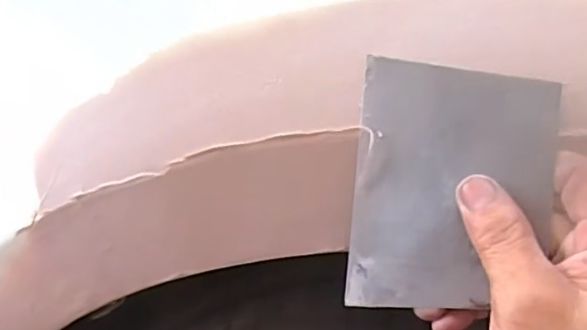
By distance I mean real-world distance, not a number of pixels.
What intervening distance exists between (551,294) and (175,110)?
200mm

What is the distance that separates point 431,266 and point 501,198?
4.7cm

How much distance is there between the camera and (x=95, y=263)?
34.1cm

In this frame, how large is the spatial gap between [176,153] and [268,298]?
0.149 metres

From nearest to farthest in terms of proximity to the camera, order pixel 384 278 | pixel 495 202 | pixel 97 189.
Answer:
pixel 495 202
pixel 384 278
pixel 97 189

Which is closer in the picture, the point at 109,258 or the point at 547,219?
the point at 547,219

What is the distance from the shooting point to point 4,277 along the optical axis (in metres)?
0.363

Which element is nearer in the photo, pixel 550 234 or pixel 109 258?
pixel 550 234

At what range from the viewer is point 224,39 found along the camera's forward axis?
291 mm

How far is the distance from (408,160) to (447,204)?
0.028 metres

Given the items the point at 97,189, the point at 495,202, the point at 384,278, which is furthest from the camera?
the point at 97,189

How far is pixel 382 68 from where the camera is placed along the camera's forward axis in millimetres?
279

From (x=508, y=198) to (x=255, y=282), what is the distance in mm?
213

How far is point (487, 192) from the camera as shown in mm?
255

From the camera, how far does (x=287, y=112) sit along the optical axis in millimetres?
291

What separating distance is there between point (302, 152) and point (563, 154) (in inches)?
4.78

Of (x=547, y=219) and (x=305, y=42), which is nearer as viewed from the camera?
(x=547, y=219)

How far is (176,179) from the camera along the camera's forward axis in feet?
1.018

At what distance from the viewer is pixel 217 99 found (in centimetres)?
29.8

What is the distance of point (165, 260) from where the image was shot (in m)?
0.328

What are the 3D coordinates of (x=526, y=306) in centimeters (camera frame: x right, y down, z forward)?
(8.9, 5.4, 21.7)

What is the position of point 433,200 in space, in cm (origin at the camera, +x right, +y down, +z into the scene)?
(6.7, 1.7, 27.1)

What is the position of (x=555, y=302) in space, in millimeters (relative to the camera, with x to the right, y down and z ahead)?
(100, 52, 216)
